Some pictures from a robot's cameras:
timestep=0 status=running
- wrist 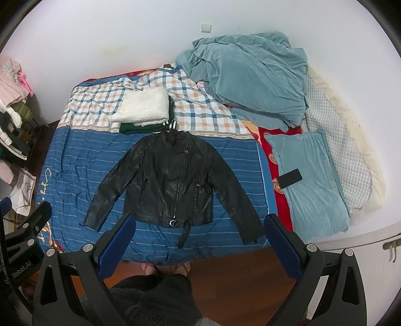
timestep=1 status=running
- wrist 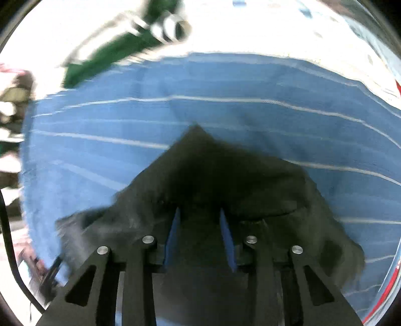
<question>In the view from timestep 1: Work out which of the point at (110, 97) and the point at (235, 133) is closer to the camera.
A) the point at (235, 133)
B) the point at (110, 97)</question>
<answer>A</answer>
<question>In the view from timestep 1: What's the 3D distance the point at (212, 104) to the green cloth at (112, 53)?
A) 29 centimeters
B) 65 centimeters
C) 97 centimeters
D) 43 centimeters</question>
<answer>A</answer>
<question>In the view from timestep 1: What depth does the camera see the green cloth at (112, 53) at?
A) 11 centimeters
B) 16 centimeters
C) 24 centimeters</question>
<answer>C</answer>
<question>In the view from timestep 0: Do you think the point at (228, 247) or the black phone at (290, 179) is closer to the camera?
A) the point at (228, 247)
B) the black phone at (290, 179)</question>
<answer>A</answer>
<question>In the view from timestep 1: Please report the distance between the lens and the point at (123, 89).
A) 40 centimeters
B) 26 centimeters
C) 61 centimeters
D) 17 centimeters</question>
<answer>B</answer>
